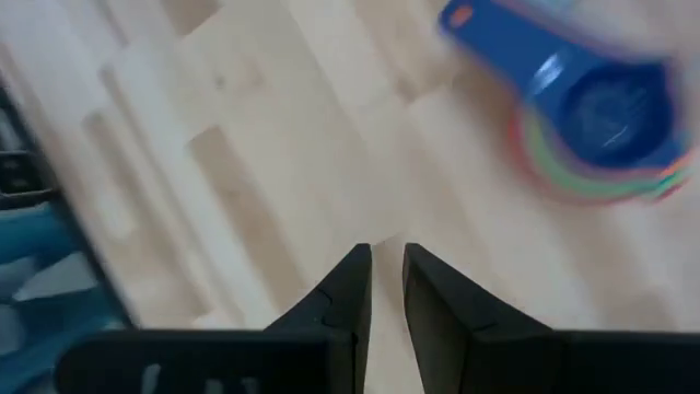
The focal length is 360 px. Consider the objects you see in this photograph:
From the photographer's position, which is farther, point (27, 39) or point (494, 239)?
point (27, 39)

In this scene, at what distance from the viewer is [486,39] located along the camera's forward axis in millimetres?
190

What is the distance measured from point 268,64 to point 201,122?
78 millimetres

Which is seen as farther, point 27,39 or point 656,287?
point 27,39

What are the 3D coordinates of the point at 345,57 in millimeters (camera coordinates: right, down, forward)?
(-6, -106, 267)

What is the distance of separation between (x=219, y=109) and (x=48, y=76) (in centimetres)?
19.4

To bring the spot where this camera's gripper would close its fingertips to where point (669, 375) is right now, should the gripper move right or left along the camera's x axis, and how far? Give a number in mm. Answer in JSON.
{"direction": "right", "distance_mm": 20}

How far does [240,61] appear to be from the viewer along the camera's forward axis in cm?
28.9

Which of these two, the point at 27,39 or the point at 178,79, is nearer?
the point at 178,79

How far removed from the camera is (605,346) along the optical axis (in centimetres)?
3.4

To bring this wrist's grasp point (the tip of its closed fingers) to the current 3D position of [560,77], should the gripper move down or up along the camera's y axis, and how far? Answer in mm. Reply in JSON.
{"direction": "up", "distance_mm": 79}

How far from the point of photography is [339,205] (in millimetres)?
282

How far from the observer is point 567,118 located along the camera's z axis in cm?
18.0

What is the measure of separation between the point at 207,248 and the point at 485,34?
0.274 metres

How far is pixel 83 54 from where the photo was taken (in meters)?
0.328

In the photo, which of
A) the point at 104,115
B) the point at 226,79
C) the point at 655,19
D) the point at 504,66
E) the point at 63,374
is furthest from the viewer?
the point at 104,115

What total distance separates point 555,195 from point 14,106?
50.2cm

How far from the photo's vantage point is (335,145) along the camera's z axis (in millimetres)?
277

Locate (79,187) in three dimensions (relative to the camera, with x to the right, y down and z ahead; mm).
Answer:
(-271, -10, 348)

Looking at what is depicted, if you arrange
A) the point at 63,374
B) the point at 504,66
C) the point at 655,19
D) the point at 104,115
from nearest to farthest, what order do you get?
1. the point at 63,374
2. the point at 504,66
3. the point at 655,19
4. the point at 104,115

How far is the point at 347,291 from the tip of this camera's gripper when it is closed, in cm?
3.8

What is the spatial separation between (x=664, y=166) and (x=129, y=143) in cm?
39.6

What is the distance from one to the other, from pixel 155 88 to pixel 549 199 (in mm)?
333

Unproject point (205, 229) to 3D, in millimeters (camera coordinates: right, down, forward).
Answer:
(-132, 28, 316)

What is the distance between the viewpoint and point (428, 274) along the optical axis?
8.1cm

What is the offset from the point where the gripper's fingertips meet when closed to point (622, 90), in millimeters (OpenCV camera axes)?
(124, -72, 65)

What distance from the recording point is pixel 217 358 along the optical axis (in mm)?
34
